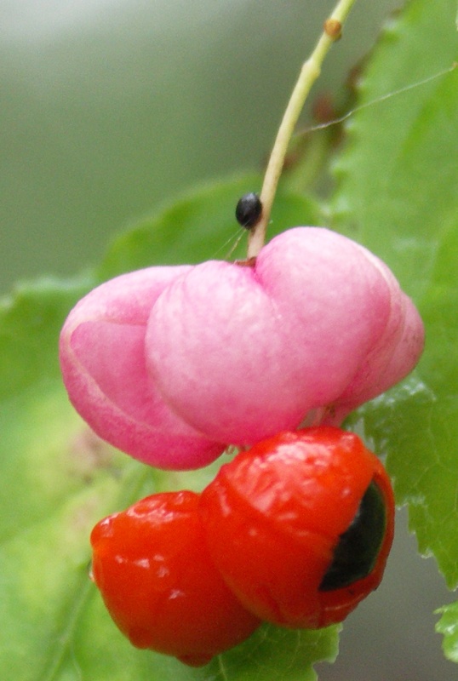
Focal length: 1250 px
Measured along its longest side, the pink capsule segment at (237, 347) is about 11 millimeters.
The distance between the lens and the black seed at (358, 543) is 38 millimeters.
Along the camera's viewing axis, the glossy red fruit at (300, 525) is 37 millimeters out.
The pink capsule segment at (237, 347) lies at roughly 38 millimeters from the camera.
